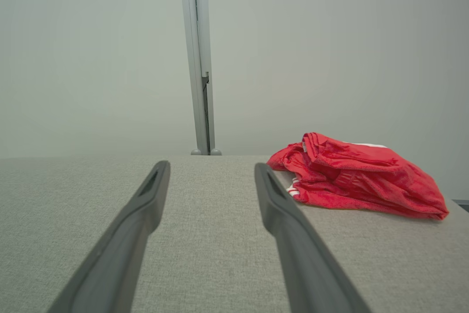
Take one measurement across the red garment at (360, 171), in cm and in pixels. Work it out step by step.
Real span ≈ 9.0 cm
Opposite edges: (353, 208), (366, 145)
Apparent span = √((366 - 353)² + (208 - 145)²) = 64 px
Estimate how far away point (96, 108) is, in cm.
75.8
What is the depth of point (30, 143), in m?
0.86
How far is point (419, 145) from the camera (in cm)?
68.3
